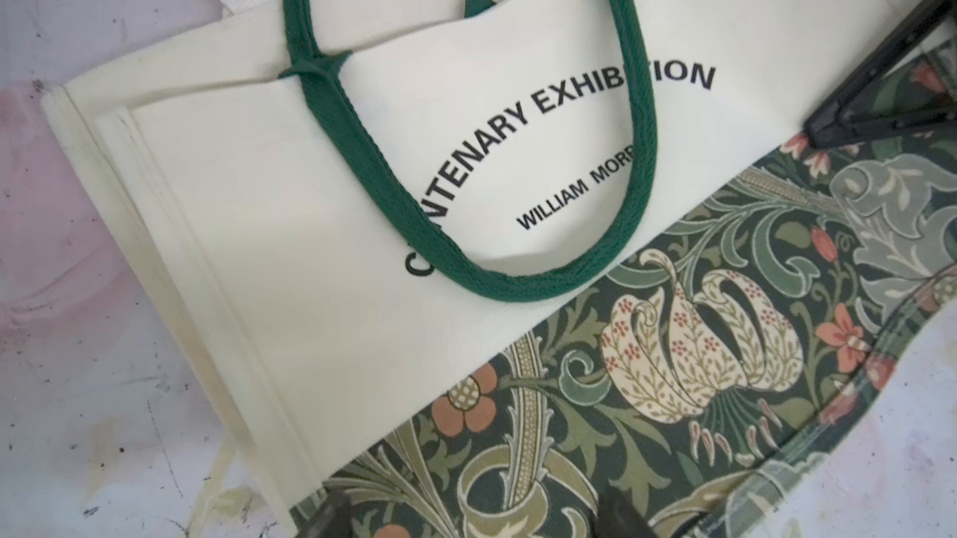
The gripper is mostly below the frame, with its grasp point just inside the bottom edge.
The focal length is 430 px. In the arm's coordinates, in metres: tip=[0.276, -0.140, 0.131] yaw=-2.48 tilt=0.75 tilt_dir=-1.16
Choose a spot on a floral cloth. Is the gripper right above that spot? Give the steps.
Floral cloth: pixel (695, 381)
Going straight down, the gripper lands at: (420, 449)
Offset right in the picture ≈ 0.150 m
Offset up in the picture ≈ 0.029 m
Picture right, in the arm's axes = (cos(yaw), sin(yaw)) = (cos(-2.48), sin(-2.48)) = (-0.789, -0.614)
Picture up, in the arm's axes = (-sin(yaw), cos(yaw)) = (0.614, -0.789)
Move = offset right × picture right + offset up × picture up = 0.150 × (-0.789, -0.614) + 0.029 × (0.614, -0.789) = (-0.101, -0.115) m
New position = tip + move = (0.276, -0.140) + (-0.101, -0.115) = (0.175, -0.255) m
Distance to move = √((-0.101)² + (-0.115)²) = 0.153 m
Lined up (within 0.02 m)? 0.153 ≥ 0.02, so no
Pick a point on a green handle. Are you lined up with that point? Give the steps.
Green handle: pixel (318, 66)
Going straight down, the gripper lands at: (420, 449)
Offset right in the picture ≈ -0.057 m
Offset up in the picture ≈ 0.172 m
Picture right, in the arm's axes = (cos(yaw), sin(yaw)) = (cos(-2.48), sin(-2.48)) = (-0.789, -0.614)
Picture up, in the arm's axes = (-sin(yaw), cos(yaw)) = (0.614, -0.789)
Move = offset right × picture right + offset up × picture up = -0.057 × (-0.789, -0.614) + 0.172 × (0.614, -0.789) = (0.151, -0.101) m
New position = tip + move = (0.276, -0.140) + (0.151, -0.101) = (0.427, -0.241) m
Distance to move = √(0.151² + (-0.101)²) = 0.182 m
Lined up (within 0.02 m)? 0.182 ≥ 0.02, so no
